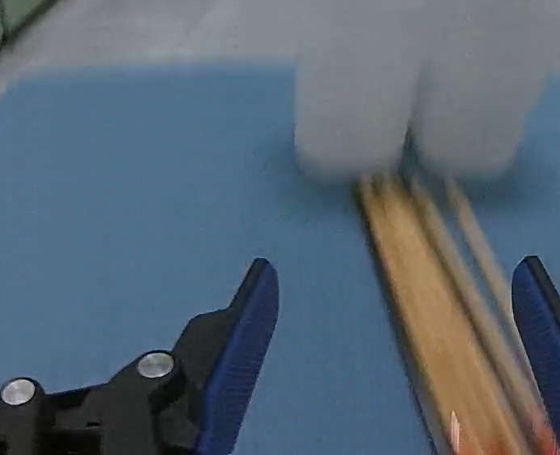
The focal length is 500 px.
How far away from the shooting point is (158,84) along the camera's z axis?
0.352 m

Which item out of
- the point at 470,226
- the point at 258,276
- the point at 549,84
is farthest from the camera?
the point at 549,84

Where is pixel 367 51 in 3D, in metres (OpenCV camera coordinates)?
(0.041, -0.084, 0.226)

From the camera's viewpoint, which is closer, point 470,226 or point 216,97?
point 470,226

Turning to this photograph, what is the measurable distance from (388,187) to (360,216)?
25 millimetres

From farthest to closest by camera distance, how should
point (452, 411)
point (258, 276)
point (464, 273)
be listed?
point (464, 273)
point (452, 411)
point (258, 276)

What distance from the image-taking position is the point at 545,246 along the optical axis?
24.7 cm

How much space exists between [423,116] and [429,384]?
153mm

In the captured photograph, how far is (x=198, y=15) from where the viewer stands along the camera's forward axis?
1.620 meters

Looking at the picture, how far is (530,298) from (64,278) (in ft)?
0.691

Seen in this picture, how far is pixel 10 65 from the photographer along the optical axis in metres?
1.374

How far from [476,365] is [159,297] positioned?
0.472 feet

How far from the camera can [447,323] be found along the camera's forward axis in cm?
21.2

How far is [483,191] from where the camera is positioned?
27.8 cm

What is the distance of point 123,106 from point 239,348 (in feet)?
0.909

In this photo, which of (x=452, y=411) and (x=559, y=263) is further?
(x=559, y=263)

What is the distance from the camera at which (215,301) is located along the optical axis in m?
0.228

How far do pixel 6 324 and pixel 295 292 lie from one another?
5.63 inches

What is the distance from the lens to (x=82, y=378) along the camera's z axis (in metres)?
0.197

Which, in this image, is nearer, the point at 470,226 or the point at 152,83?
the point at 470,226

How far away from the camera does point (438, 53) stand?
0.767 feet

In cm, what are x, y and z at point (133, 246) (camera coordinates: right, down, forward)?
(-7.5, 1.1, 24.8)

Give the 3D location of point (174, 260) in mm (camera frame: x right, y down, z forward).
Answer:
(-52, 17, 243)
